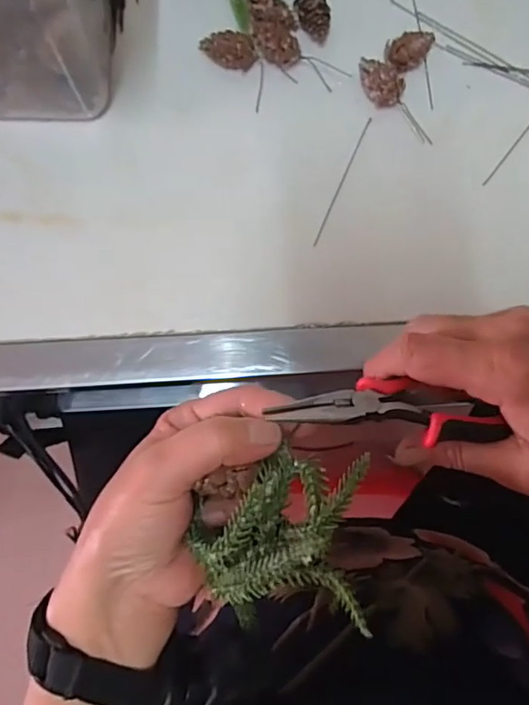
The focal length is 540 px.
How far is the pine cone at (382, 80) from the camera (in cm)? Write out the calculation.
Opposite edges: (379, 60), (379, 108)
True span ≈ 3.3 cm
Apparent span = 108 - 60 = 48 px
Depth = focal length * true span / apparent span = 540 * 3.3 / 48 = 37.1 cm
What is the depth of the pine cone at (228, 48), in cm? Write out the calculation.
Opposite edges: (198, 47), (258, 57)
True span ≈ 4.1 cm
Apparent span = sqrt((258 - 198)^2 + (57 - 47)^2) = 61 px
Depth = focal length * true span / apparent span = 540 * 4.1 / 61 = 36.3 cm
